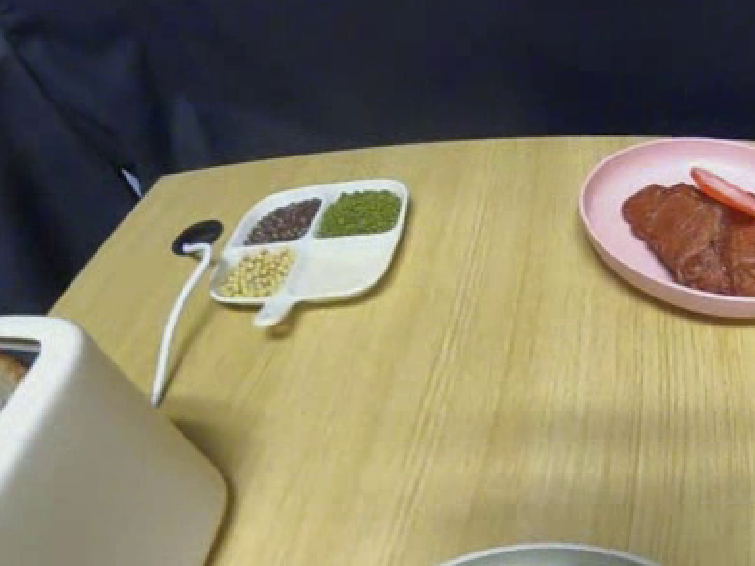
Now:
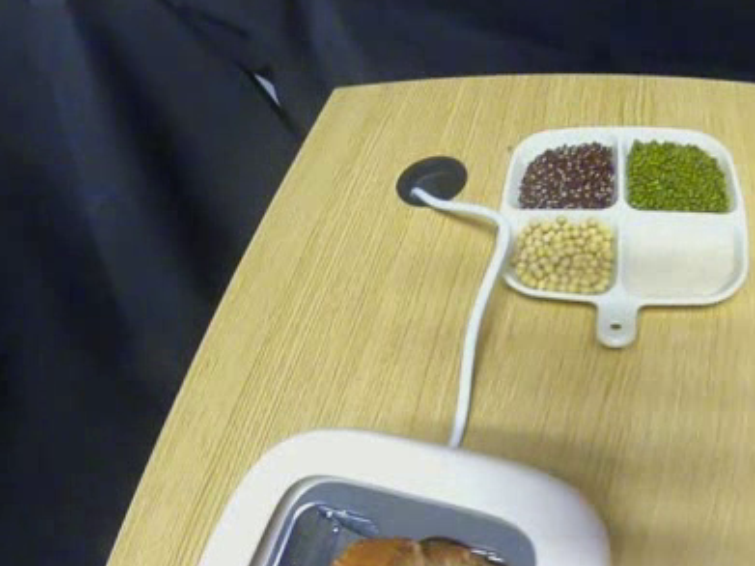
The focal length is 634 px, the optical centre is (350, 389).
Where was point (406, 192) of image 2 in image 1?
[178, 246]
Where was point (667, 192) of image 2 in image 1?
[347, 224]
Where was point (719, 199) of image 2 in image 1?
[386, 224]
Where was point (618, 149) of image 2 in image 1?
[326, 200]
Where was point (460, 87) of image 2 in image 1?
[242, 170]
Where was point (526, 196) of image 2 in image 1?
[249, 238]
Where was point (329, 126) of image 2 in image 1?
[146, 205]
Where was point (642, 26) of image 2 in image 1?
[403, 110]
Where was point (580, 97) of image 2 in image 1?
[323, 168]
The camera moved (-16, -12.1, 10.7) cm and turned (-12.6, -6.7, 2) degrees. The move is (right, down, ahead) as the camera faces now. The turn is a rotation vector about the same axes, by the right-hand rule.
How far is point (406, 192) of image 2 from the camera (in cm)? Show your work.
In image 1: (178, 246)
Lens distortion: too large to triangulate
Depth by eye ≈ 48.6 cm
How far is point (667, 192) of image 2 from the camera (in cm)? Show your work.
In image 1: (347, 224)
Lens distortion: too large to triangulate
Depth by eye ≈ 36.4 cm
